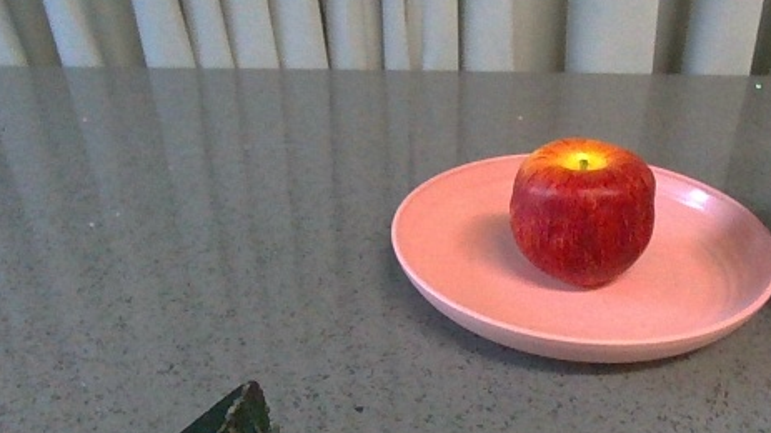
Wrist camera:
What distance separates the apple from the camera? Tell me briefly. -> Close to 30.2 centimetres.
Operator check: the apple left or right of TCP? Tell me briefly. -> Right, no doubt.
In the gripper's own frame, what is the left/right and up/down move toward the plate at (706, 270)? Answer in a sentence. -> Move the gripper 11.2 centimetres right and 11.3 centimetres down.
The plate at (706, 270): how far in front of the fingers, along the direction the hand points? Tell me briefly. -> Around 21.8 centimetres to go.
